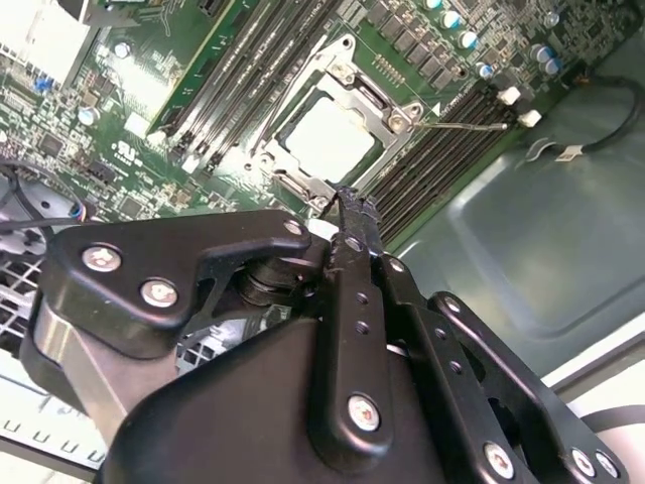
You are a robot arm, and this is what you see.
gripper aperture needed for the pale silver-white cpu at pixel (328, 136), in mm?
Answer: 45mm
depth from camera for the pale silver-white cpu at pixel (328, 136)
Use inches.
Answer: 9in
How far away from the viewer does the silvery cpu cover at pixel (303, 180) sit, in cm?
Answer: 25cm
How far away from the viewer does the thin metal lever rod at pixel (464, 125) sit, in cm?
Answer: 24cm
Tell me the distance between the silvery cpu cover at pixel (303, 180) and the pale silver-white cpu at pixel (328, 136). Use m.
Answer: 0.03m
